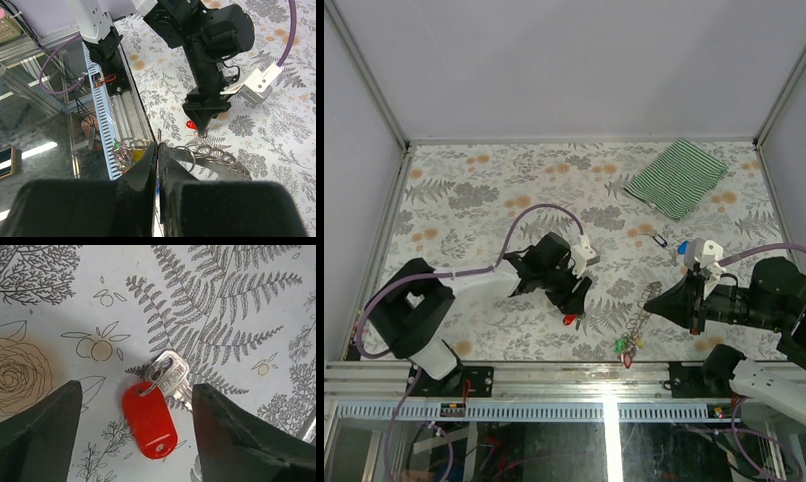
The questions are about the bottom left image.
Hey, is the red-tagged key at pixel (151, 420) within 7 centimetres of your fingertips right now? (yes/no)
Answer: yes
